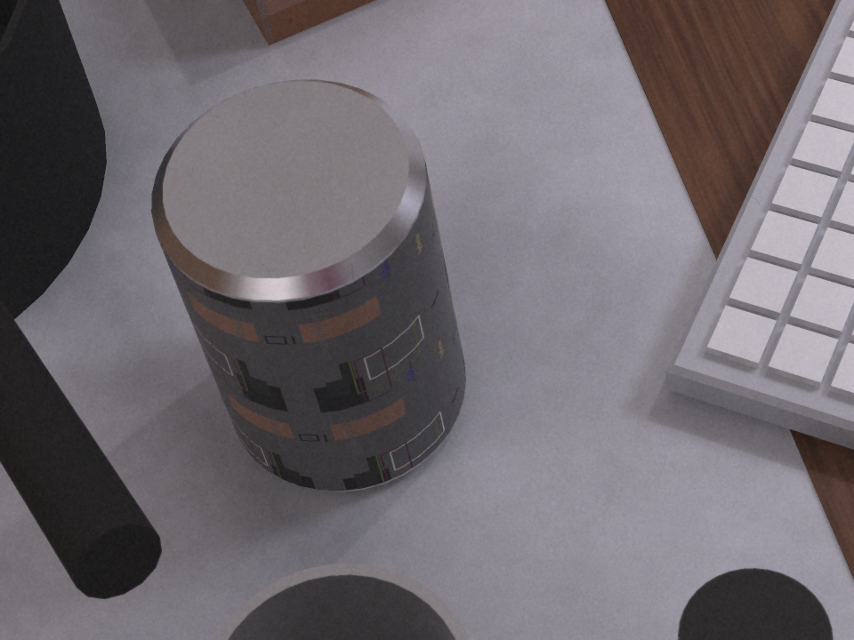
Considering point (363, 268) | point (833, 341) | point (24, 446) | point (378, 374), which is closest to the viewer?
point (24, 446)

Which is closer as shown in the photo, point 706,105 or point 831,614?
point 831,614

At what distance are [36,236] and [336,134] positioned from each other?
0.483 feet

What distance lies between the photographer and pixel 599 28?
662mm

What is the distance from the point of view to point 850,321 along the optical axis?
22.24 inches

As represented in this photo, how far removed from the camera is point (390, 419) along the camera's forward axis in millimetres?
540

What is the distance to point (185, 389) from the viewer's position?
598 millimetres

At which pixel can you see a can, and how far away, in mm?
(315, 281), 481 mm

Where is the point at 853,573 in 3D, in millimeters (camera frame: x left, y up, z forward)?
(-121, -72, 535)

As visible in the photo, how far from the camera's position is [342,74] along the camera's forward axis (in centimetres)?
66.4

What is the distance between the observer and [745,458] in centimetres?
56.0

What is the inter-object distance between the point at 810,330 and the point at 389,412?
13.0 centimetres

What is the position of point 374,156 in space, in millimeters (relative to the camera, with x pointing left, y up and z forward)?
(14, 43, 499)

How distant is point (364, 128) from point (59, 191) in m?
0.149

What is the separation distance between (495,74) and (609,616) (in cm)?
20.9

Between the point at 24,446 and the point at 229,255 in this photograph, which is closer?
the point at 24,446

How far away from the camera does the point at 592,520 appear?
55.5 centimetres

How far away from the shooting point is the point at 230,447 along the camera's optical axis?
0.584 meters
